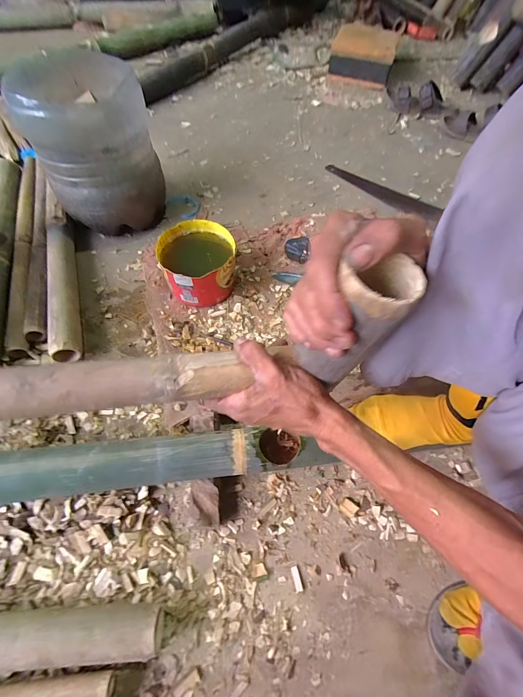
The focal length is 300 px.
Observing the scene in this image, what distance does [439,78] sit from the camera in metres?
1.07

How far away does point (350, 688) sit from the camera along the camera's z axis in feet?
1.22

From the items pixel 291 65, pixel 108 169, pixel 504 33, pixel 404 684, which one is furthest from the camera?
pixel 291 65

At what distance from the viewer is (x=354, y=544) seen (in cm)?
44.7

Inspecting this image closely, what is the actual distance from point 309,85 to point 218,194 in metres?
0.60

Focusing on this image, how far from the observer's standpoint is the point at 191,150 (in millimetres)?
923

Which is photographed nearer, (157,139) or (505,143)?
(505,143)

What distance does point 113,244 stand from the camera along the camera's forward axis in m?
0.72

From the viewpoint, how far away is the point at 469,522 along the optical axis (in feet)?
0.69

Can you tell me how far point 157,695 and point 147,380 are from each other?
1.293 feet

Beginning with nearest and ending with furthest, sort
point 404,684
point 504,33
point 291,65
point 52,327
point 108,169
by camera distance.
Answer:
1. point 404,684
2. point 52,327
3. point 108,169
4. point 504,33
5. point 291,65

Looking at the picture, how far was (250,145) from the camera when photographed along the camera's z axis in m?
0.93

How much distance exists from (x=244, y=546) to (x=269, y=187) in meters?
0.82

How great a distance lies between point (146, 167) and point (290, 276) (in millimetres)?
389

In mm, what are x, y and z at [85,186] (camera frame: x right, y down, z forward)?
(-353, -326, 611)

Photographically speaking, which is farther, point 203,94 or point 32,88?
point 203,94

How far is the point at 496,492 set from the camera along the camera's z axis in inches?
13.85

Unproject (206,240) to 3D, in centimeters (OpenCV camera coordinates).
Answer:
(-11.5, -22.7, 64.2)

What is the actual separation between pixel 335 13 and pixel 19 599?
6.252 feet

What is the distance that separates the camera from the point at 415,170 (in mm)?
860

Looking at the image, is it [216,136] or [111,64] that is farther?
[216,136]

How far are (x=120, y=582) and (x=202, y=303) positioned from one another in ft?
1.51

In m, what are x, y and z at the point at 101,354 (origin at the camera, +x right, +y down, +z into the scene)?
(-0.306, 0.012, 0.581)
